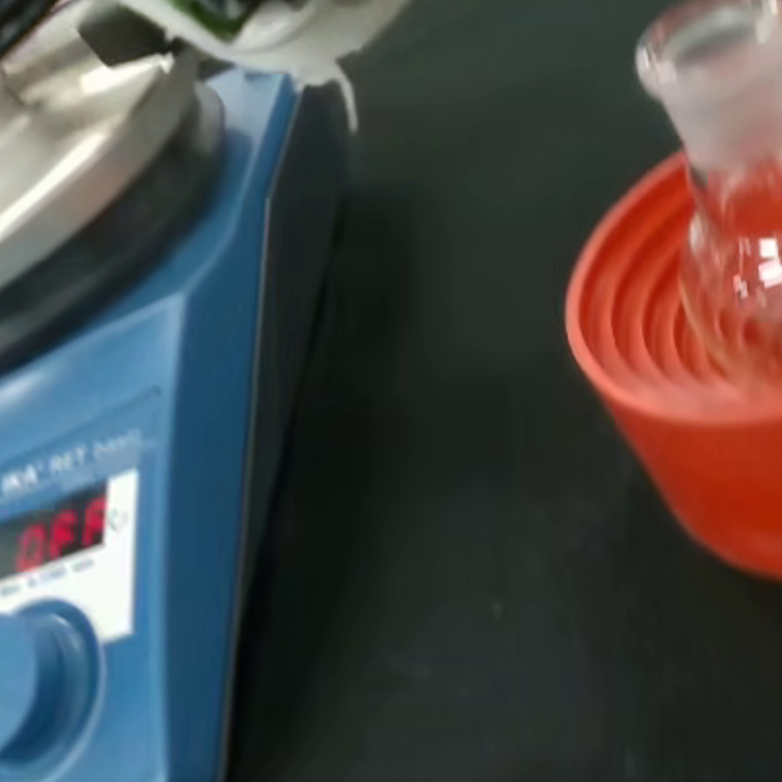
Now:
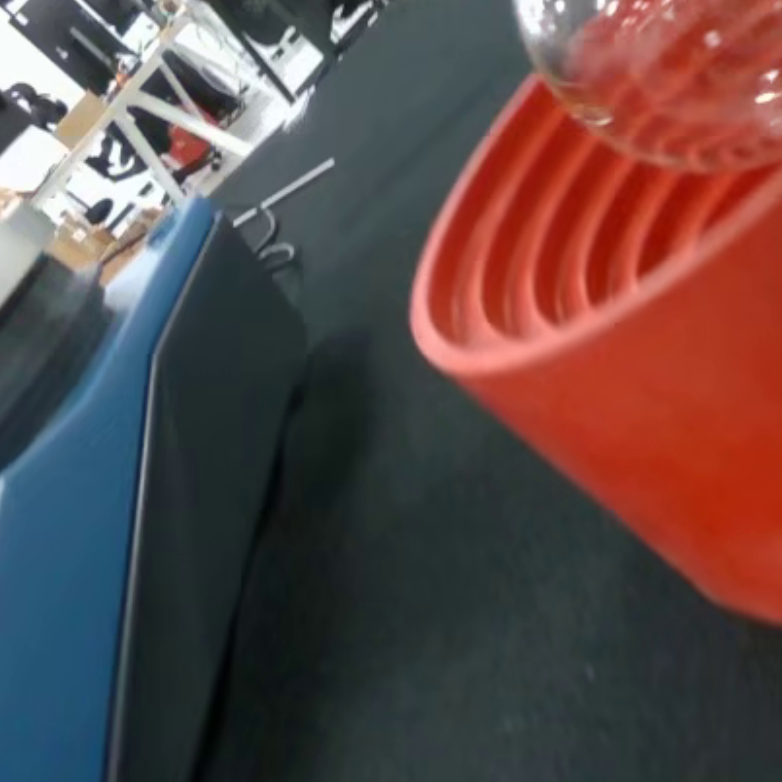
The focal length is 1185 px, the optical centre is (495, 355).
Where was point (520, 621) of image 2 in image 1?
[547, 503]
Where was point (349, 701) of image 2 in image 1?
[402, 514]
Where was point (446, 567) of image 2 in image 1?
[487, 442]
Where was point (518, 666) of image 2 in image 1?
[544, 533]
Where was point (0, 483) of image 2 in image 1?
[182, 298]
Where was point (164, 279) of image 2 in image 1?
[271, 125]
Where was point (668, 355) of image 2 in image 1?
[751, 442]
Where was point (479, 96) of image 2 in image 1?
[527, 1]
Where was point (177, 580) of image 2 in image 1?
[271, 388]
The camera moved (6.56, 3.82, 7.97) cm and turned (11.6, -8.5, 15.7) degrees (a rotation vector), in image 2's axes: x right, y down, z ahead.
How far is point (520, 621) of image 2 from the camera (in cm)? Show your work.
In image 1: (547, 503)
Lens distortion: small
Corrected for the turn = (547, 503) rotated by (-11.6, 8.5, -15.7) degrees = (806, 713)
Parallax in x = 806 - 520 = 286 px
Pixels from centre = 806 - 495 = 311 px
Depth = (focal length · move right - pixels from centre · move ahead) / parallax = (1185 · 6.56 - 311 · 7.97) / 286 = (7773.6 - 2478.67) / 286 = 5294.93 / 286 = 18.5 cm
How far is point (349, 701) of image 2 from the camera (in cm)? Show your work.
In image 1: (402, 514)
Lens distortion: small
Corrected for the turn = (402, 514) rotated by (-11.6, 8.5, -15.7) degrees = (659, 763)
Parallax in x = 659 - 349 = 310 px
Pixels from centre = 659 - 495 = 164 px
Depth = (focal length · move right - pixels from centre · move ahead) / parallax = (1185 · 6.56 - 164 · 7.97) / 310 = (7773.6 - 1307.08) / 310 = 6466.52 / 310 = 20.9 cm
